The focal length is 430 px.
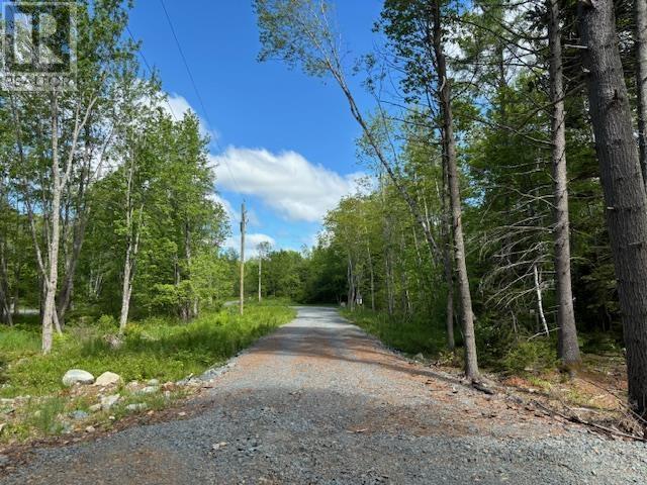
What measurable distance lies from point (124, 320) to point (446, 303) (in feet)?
51.4

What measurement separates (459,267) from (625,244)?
387 cm

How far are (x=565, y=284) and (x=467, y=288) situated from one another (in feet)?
7.53

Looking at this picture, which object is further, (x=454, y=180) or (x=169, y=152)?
(x=169, y=152)

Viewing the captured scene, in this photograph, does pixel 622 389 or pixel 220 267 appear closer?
pixel 622 389

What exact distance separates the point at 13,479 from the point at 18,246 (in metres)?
28.8

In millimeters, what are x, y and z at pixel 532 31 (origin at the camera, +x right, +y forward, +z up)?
(5051, 10328, 5100)

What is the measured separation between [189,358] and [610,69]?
9.97 metres

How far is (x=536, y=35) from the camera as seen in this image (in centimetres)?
1009

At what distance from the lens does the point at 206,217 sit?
26844 mm

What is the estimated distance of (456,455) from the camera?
12.9 feet

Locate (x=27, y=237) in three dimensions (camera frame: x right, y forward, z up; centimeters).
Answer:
(-1883, 2719, 29)

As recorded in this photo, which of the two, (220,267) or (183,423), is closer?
(183,423)

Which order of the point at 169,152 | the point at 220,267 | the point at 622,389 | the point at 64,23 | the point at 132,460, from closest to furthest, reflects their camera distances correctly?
1. the point at 132,460
2. the point at 622,389
3. the point at 64,23
4. the point at 169,152
5. the point at 220,267

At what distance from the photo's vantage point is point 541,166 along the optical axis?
12039 millimetres

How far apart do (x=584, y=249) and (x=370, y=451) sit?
10168 mm

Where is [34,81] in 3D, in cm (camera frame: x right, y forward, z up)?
(-949, 1404, 530)

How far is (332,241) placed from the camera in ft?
140

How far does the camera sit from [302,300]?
6744cm

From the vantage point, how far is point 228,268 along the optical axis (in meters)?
31.2

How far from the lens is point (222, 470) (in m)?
3.71

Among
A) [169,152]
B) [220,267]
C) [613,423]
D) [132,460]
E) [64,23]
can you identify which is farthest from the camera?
[220,267]

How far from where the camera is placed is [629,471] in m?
3.52
